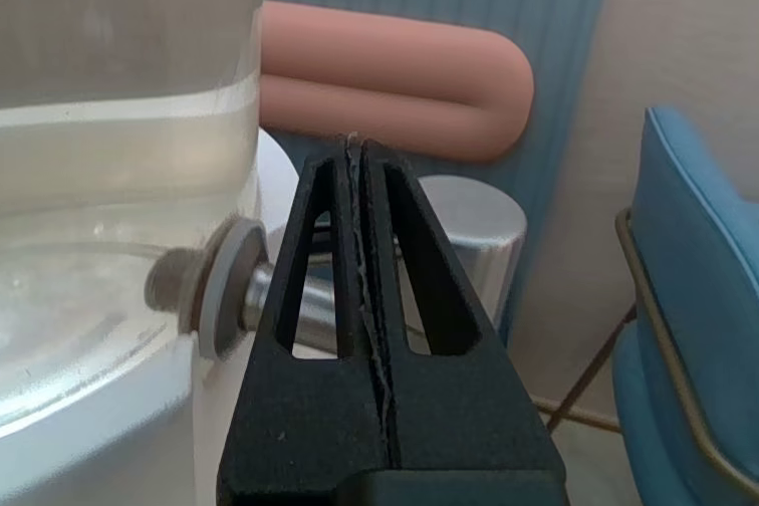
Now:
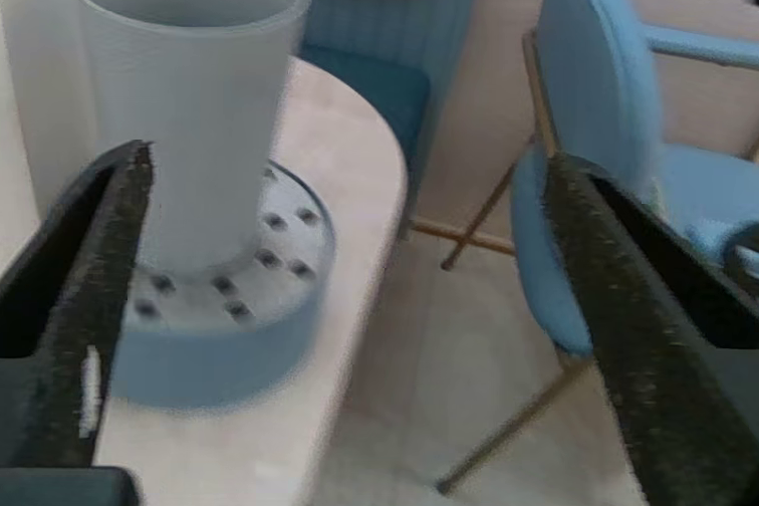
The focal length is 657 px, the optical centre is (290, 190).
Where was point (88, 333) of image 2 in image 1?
on the gripper
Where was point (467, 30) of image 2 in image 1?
[550, 204]
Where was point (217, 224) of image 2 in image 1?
out of view
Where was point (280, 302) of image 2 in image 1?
out of view
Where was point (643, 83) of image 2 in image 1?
out of view
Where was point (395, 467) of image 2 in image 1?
out of view
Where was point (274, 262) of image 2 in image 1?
out of view
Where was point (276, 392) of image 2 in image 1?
out of view
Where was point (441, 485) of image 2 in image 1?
out of view
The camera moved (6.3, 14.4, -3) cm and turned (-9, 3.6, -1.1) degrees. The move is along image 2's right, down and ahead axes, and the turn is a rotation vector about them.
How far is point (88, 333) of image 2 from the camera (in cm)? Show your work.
In image 1: it moves with the camera, so can't triangulate
Estimated depth: about 9.4 cm
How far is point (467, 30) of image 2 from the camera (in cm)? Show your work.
In image 1: (550, 204)
Lens distortion: small
Corrected for the turn = (550, 204) rotated by (9, -3.6, 1.1) degrees = (506, 106)
Parallax in y = 106 - 30 = 76 px
Pixels from centre = 106 - 190 = -84 px
Depth = (focal length * move down - pixels from centre * move ahead) / parallax = (657 * 14.4 - (-84) * (-3)) / 76 = (9460.8 - 252) / 76 = 9208.8 / 76 = 121.2 cm
